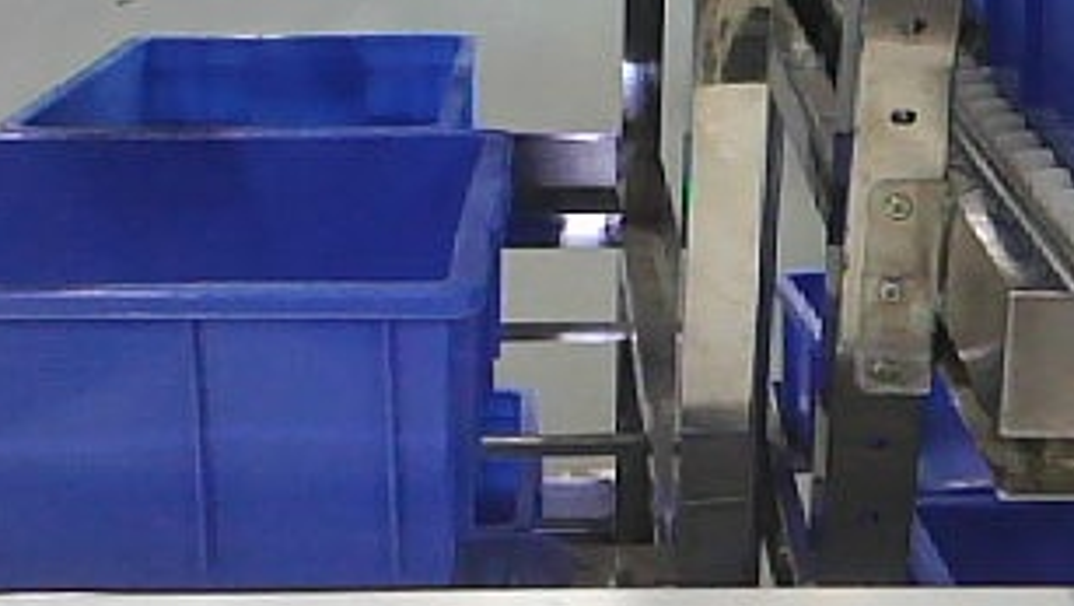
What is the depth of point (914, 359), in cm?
91.6
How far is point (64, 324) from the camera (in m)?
0.878
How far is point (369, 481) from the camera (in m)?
0.903
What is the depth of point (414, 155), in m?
1.185
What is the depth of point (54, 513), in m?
0.910
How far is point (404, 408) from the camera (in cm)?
89.0
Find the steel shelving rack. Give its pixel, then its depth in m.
(1051, 387), 0.770 m
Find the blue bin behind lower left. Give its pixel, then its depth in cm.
(239, 78), 161.5 cm
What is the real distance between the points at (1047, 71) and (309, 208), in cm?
50.7
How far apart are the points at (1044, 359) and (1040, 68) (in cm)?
32.5
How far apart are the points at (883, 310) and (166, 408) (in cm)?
37.7
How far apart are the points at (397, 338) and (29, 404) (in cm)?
19.5
